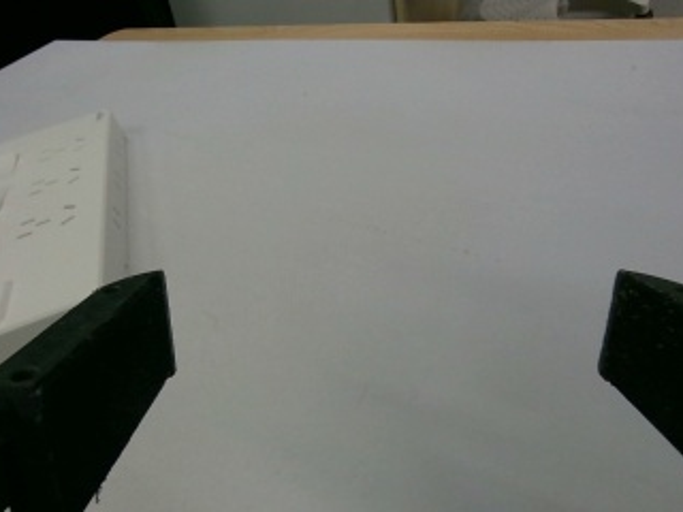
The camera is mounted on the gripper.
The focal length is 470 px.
Tell me if the spot at pixel (483, 436) is farther away than the spot at pixel (126, 222). No.
Depth reading at the spot at pixel (22, 141) (m)? A rough figure will do. ~0.34 metres.
dist the spot at pixel (389, 161) to the spot at pixel (483, 436) (m)? A rough figure will do. ~0.17 metres.
How far does the camera sit from the spot at pixel (338, 22) (m)? A rough figure will do. ~1.49 metres.
